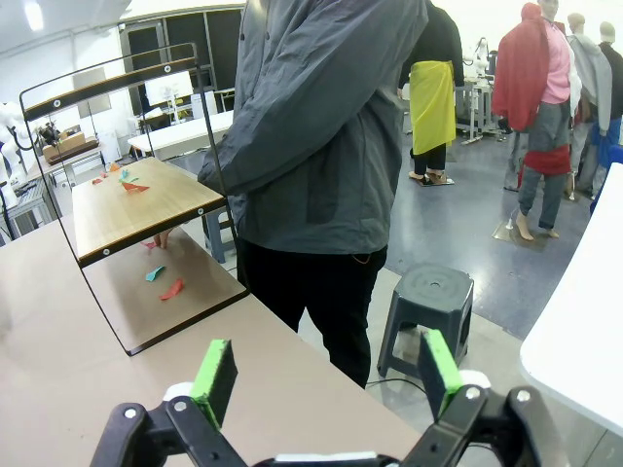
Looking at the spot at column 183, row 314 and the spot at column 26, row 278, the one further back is the spot at column 26, row 278.
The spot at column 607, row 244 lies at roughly 0.516 m from the camera.
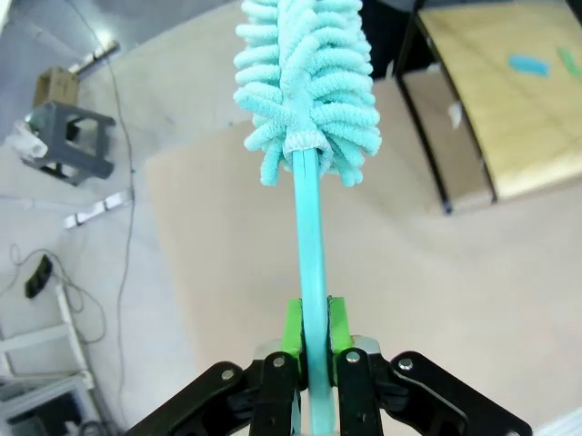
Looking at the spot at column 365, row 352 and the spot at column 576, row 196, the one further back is the spot at column 576, row 196.
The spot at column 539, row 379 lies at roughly 0.361 m from the camera.
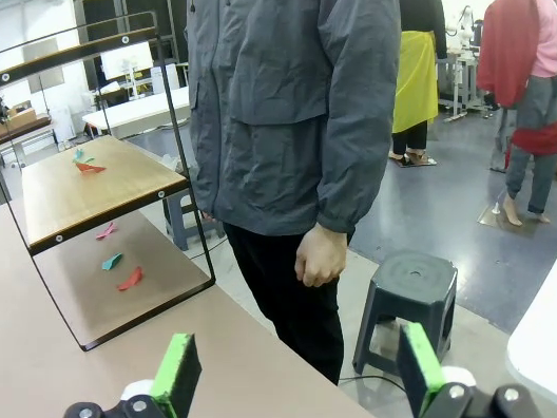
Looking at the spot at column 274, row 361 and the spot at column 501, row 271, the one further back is the spot at column 501, row 271.
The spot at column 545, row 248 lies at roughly 1.728 m from the camera.
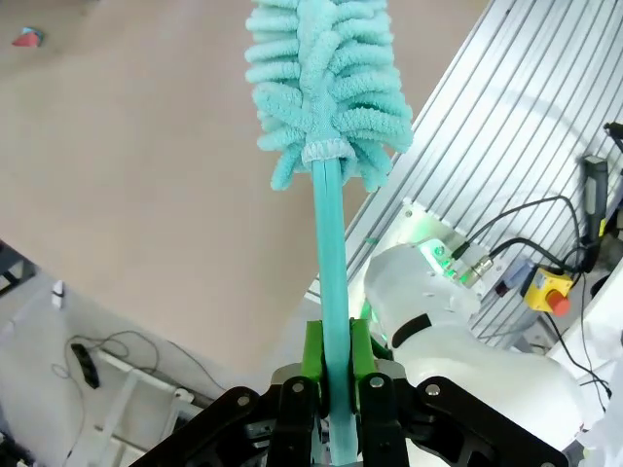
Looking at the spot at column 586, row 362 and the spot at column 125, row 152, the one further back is the spot at column 586, row 362.
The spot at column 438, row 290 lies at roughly 0.460 m from the camera.
